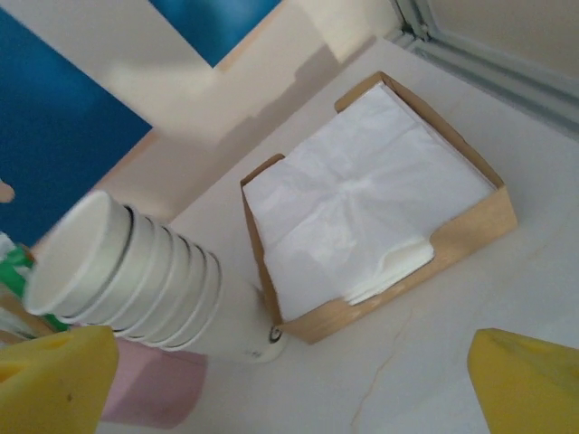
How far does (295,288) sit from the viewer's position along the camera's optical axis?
31.3cm

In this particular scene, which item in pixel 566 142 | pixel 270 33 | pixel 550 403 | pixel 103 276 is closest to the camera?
pixel 550 403

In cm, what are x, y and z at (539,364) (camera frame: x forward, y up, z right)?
(7.0, -3.0, 5.0)

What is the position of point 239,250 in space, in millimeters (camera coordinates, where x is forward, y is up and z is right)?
(465, -44, -63)

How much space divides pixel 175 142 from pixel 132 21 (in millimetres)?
171

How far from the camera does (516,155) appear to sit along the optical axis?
0.305 metres

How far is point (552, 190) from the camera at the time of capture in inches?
10.73

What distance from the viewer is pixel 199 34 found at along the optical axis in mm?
466

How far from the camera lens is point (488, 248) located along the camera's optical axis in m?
0.279

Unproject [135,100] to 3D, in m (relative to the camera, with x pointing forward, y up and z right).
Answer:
(0.494, 0.163, -0.213)

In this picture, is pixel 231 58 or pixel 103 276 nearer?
pixel 103 276

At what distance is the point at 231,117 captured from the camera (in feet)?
1.807

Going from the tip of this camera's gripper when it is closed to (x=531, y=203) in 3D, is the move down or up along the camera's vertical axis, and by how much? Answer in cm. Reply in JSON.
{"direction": "up", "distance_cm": 4.4}

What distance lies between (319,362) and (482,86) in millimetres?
331

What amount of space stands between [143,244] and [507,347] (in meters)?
0.207

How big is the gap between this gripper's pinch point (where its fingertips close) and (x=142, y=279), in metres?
0.160

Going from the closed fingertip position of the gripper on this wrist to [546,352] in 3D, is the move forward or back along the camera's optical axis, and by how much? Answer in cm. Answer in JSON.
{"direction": "back", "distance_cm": 1.8}

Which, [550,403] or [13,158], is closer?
[550,403]

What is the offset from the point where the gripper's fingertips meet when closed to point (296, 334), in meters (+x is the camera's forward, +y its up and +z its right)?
(0.214, -0.068, 0.006)

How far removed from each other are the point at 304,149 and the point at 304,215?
95 mm

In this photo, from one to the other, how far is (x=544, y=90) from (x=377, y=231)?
210 mm

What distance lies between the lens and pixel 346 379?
294mm

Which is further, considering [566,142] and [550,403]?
[566,142]

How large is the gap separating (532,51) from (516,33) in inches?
1.08

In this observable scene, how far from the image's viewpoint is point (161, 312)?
0.790 feet

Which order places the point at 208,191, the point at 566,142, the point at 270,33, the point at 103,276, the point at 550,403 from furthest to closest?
the point at 208,191 > the point at 270,33 > the point at 566,142 > the point at 103,276 > the point at 550,403

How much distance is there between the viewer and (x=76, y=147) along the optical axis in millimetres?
510
